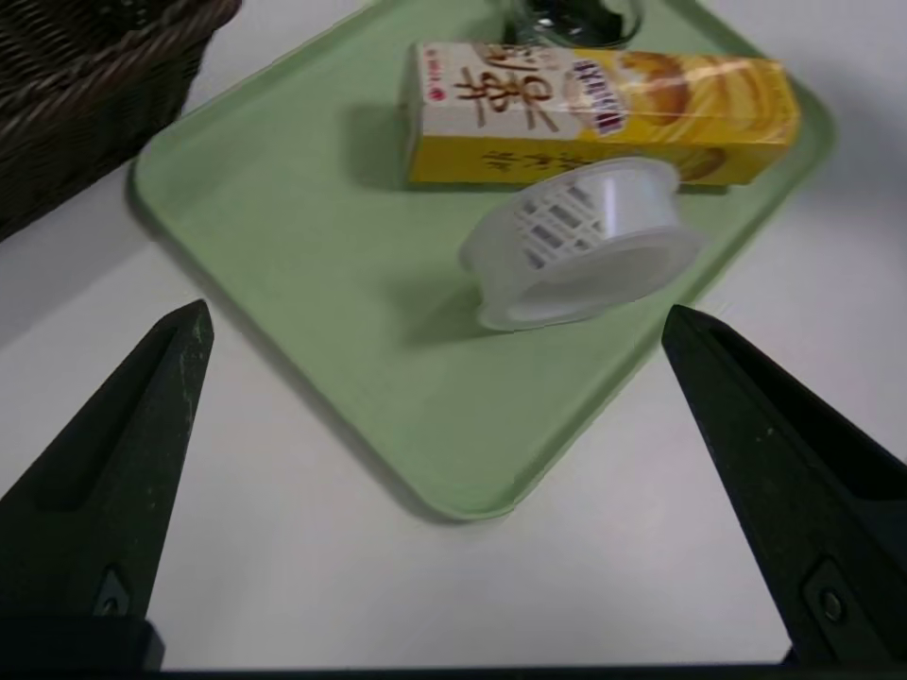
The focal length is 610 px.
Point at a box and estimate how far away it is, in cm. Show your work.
Location: (525, 111)
Edge pixels: (409, 112), (798, 119)
Span in pixels = sqrt((798 - 409)^2 + (119 - 112)^2) = 389 px
Real span: about 21.2 cm
Distance from the camera = focal length * real span / span in pixels = 610 * 21.2 / 389 = 33.2 cm
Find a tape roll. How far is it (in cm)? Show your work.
Location: (584, 246)
Edge pixels: (480, 282), (675, 208)
Span in pixels = sqrt((675 - 480)^2 + (282 - 208)^2) = 209 px
Real span: about 8.6 cm
Distance from the camera = focal length * real span / span in pixels = 610 * 8.6 / 209 = 25.1 cm
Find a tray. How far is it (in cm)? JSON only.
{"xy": [273, 190], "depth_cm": 33.5}
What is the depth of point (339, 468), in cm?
29.0
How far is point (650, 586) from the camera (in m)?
0.29
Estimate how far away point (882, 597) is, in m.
0.07
